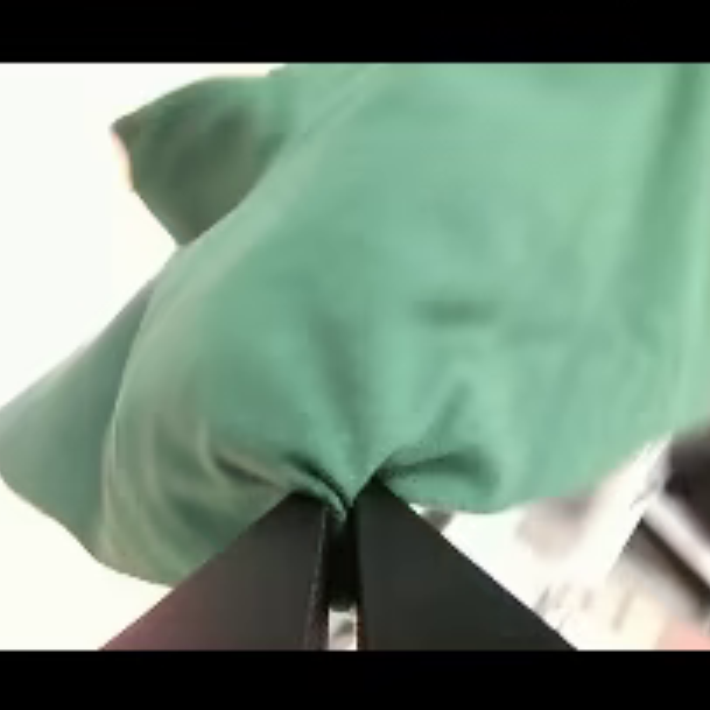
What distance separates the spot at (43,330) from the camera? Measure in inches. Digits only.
20.7
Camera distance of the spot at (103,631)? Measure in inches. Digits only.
19.1
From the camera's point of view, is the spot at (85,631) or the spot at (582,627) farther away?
spot at (582,627)
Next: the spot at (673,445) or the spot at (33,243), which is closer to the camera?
spot at (33,243)
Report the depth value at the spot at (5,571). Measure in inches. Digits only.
18.6
